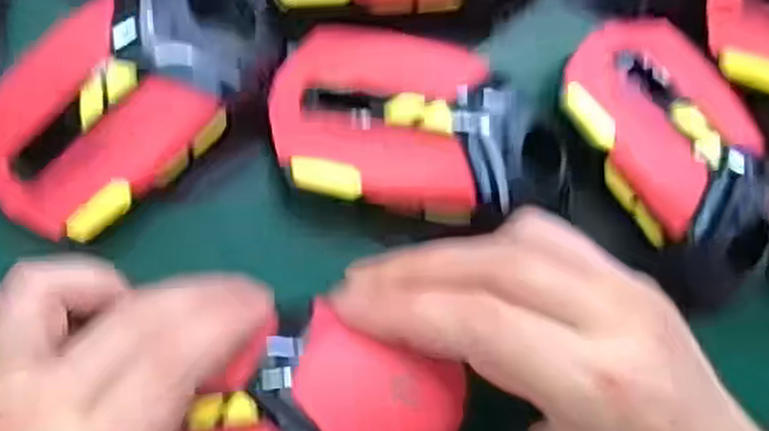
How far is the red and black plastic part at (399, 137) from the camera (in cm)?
29.5
